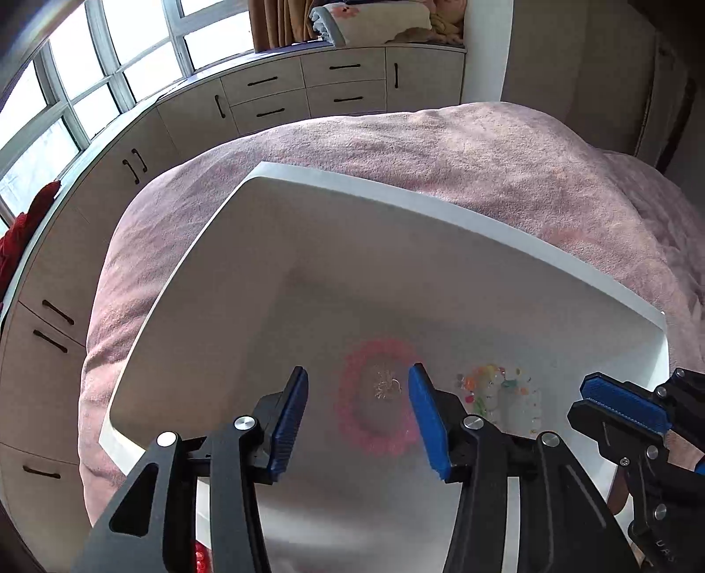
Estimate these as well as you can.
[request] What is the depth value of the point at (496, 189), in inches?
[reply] roughly 9.3 in
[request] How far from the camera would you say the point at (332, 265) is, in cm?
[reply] roughly 19.3 cm
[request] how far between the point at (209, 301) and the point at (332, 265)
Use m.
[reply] roughly 0.090 m
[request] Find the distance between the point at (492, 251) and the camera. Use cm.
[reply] roughly 11.6 cm
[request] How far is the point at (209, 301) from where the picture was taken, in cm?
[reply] roughly 13.6 cm
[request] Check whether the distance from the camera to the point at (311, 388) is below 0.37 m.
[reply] yes
